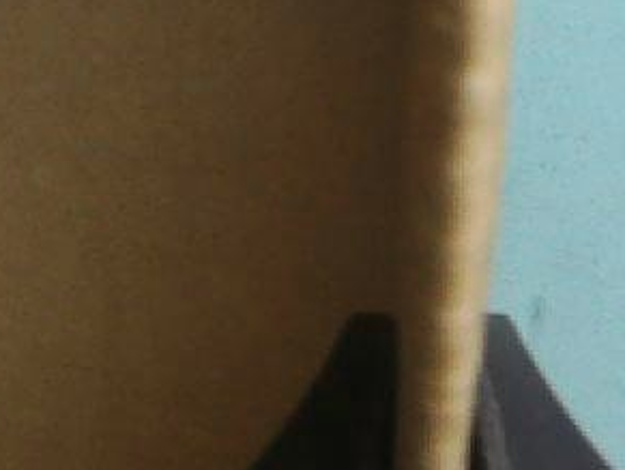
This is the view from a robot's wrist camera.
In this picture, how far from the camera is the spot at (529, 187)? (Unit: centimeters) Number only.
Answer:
42.0
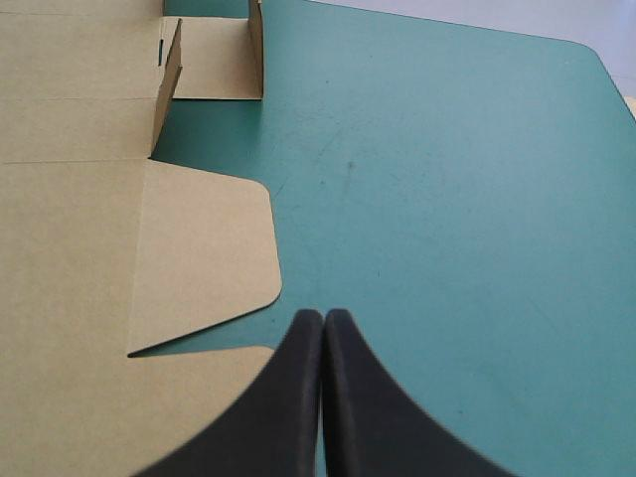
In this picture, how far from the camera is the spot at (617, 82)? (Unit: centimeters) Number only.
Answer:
63.0
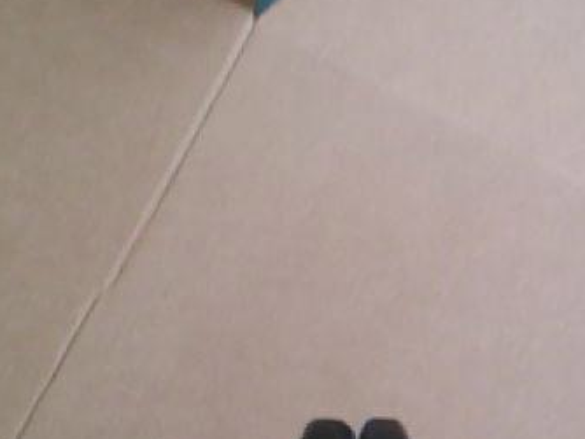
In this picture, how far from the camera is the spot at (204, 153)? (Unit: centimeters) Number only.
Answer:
32.3
